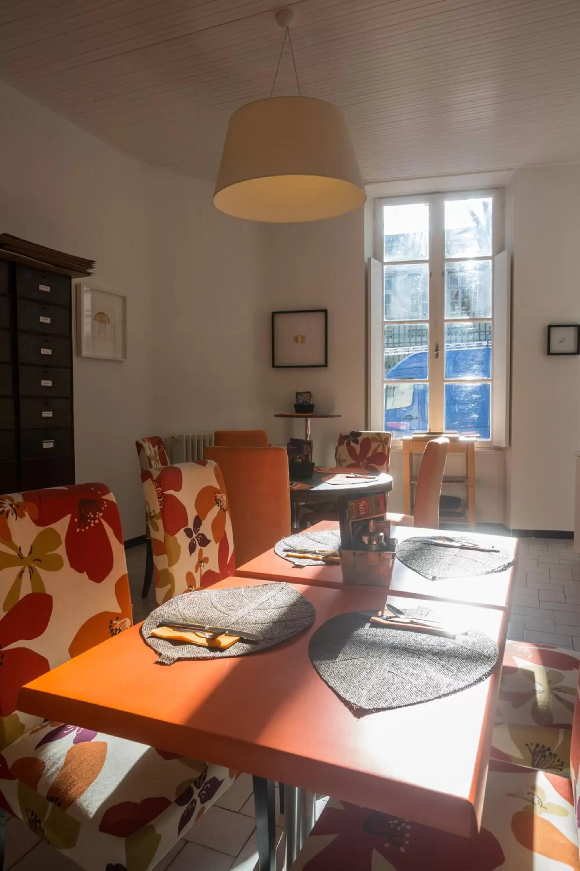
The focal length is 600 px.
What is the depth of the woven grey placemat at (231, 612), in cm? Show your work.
Opposite edges: (140, 632), (315, 612)
Actual size across the line of sight ≈ 35.7 cm
Size in the image = sqrt((315 - 140)^2 + (632 - 612)^2) = 176 px
Depth = focal length * actual size / size in the image = 600 * 35.7 / 176 = 121.7 cm
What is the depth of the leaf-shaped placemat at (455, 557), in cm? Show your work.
Opposite edges: (397, 557), (513, 557)
Actual size across the line of sight ≈ 31.1 cm
Size in the image = 513 - 397 = 116 px
Depth = focal length * actual size / size in the image = 600 * 31.1 / 116 = 160.9 cm
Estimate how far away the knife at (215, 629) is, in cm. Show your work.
Opposite edges: (160, 622), (259, 638)
Actual size across the line of sight ≈ 19.0 cm
Size in the image = sqrt((259 - 160)^2 + (638 - 622)^2) = 100 px
Depth = focal length * actual size / size in the image = 600 * 19.0 / 100 = 114.0 cm
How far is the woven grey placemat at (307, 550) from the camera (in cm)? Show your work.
Opposite edges: (274, 552), (340, 543)
Actual size across the line of sight ≈ 20.3 cm
Size in the image = sqrt((340 - 274)^2 + (552 - 543)^2) = 67 px
Depth = focal length * actual size / size in the image = 600 * 20.3 / 67 = 181.8 cm
